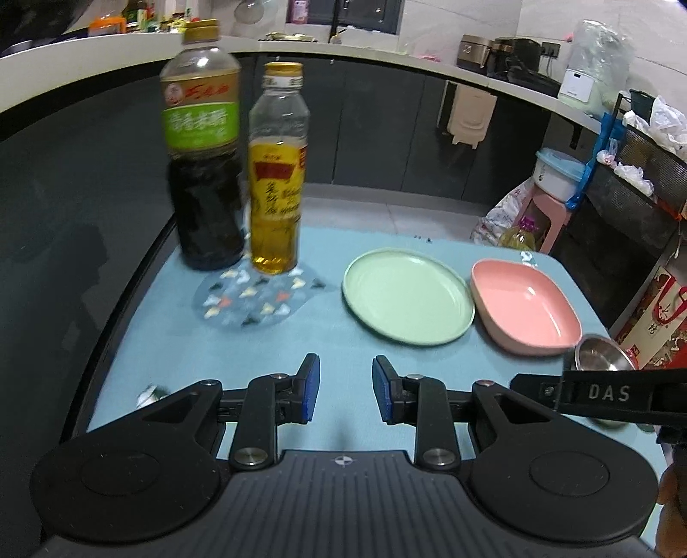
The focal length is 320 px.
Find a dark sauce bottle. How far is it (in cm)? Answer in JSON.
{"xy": [206, 171], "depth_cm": 25.6}
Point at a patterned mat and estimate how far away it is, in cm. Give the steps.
Position in the image: (253, 300)
Edge pixels: (193, 299), (326, 285)
Size in pixels = √((326 - 193)² + (299 - 285)²) = 134 px
Physical size ≈ 13.4 cm
Depth = focal length · physical size / size in pixels = 320 · 13.4 / 134 = 32.0 cm
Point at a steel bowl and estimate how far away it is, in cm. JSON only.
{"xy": [603, 353], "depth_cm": 28.2}
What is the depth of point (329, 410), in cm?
22.6
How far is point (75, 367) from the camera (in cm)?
27.0
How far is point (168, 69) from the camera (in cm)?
18.9
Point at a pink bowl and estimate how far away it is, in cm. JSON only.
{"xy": [523, 307], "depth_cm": 33.6}
